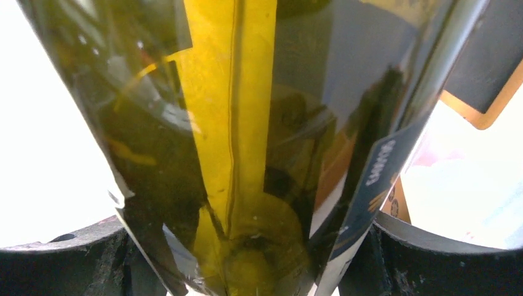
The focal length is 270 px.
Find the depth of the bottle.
48 mm

